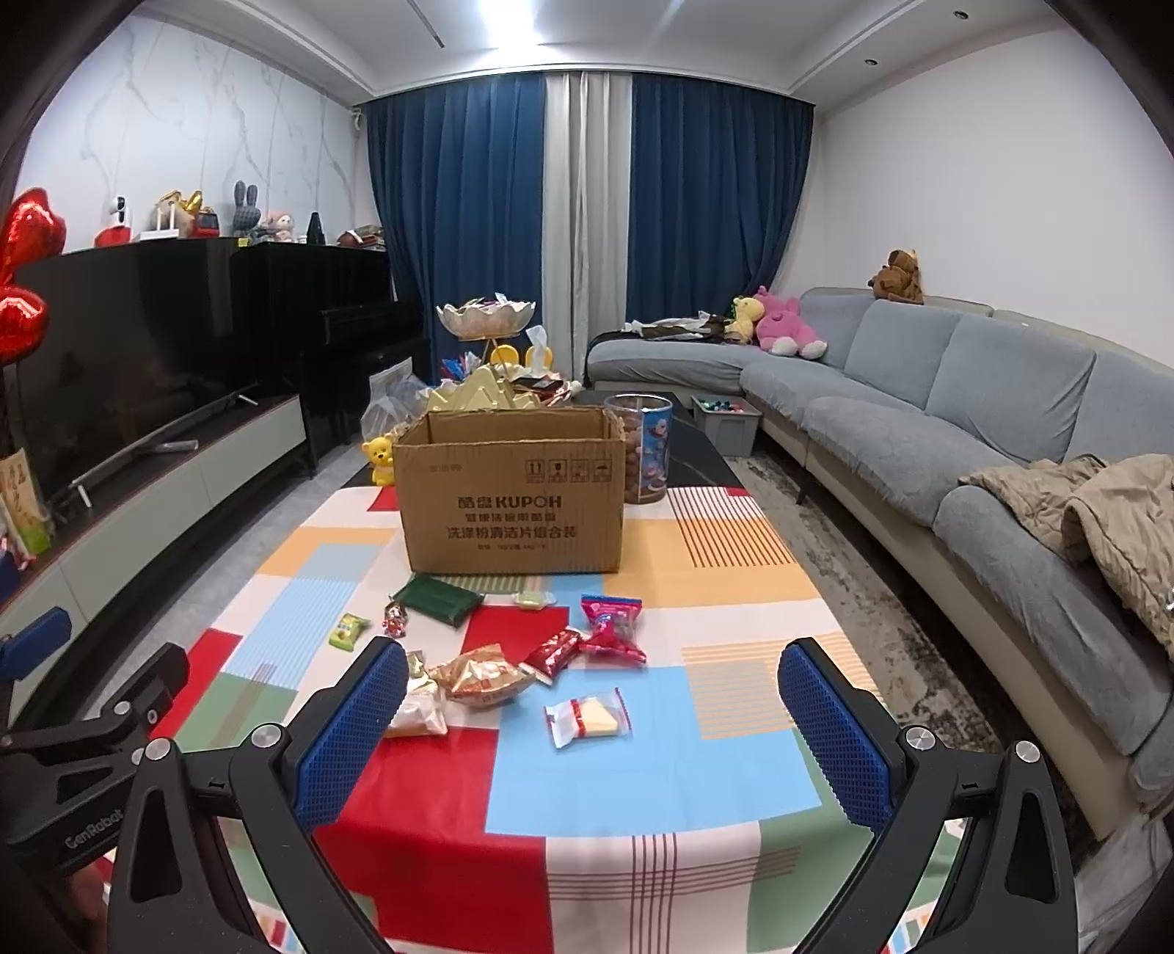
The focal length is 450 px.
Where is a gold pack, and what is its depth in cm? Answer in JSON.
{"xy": [481, 677], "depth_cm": 30.9}
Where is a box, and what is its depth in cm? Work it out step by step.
Pixel: (511, 492)
Endpoints: (396, 492), (624, 486)
Size in the image = sqrt((624 - 396)^2 + (492 - 486)^2) = 228 px
Physical size ≈ 23.0 cm
Depth = focal length * physical size / size in the image = 450 * 23.0 / 228 = 45.4 cm
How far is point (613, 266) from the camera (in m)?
2.63
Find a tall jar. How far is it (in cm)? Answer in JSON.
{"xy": [643, 448], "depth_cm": 61.8}
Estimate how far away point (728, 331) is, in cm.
246.5
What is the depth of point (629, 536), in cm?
57.0
